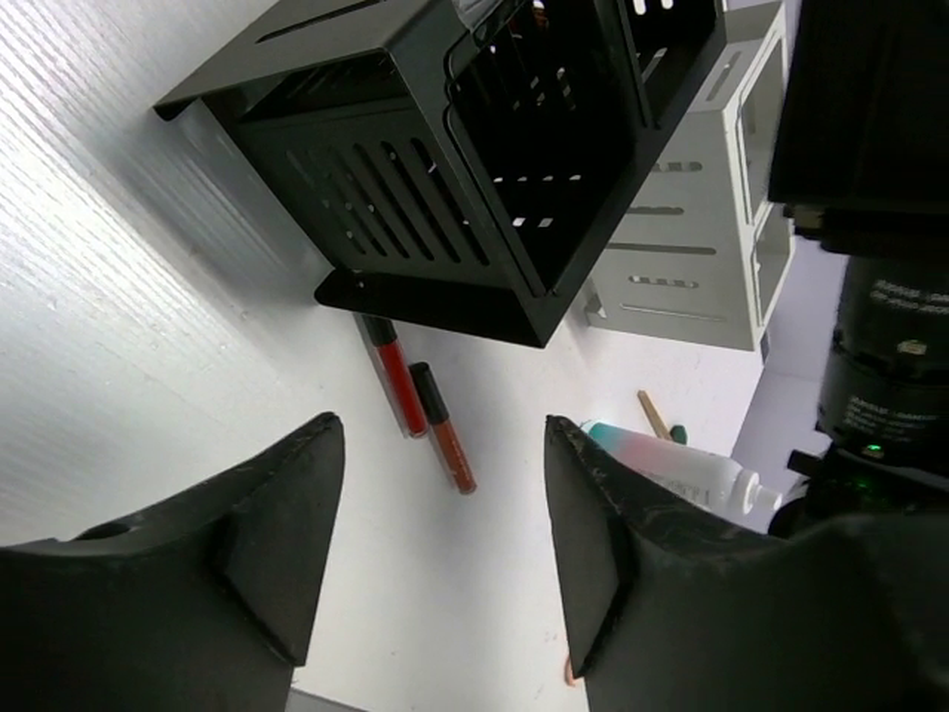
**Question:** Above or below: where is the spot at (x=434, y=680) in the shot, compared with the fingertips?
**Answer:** below

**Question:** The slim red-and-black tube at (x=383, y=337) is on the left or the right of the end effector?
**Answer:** left

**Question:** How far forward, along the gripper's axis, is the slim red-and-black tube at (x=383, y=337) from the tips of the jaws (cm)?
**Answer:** about 11.9 cm

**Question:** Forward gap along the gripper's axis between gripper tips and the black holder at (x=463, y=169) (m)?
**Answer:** about 0.053 m

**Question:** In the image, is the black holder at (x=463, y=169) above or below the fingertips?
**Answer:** above

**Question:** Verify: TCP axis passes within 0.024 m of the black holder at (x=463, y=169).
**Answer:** no

